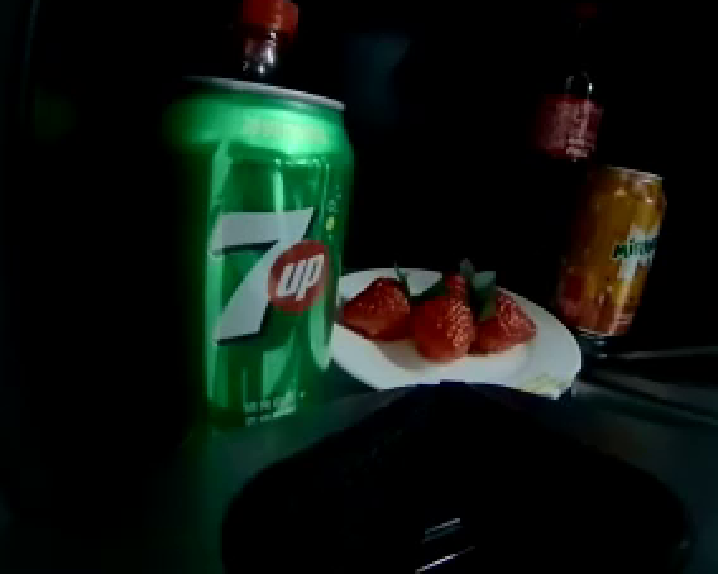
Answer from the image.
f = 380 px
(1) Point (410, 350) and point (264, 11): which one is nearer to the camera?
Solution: Point (264, 11)
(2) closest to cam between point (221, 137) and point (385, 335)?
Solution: Point (221, 137)
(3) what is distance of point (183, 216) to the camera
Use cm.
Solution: About 8.7 centimetres
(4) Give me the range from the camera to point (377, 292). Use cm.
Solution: About 19.9 centimetres
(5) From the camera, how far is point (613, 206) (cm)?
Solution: About 19.4 centimetres
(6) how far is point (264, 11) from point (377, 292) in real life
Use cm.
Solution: About 14.2 centimetres
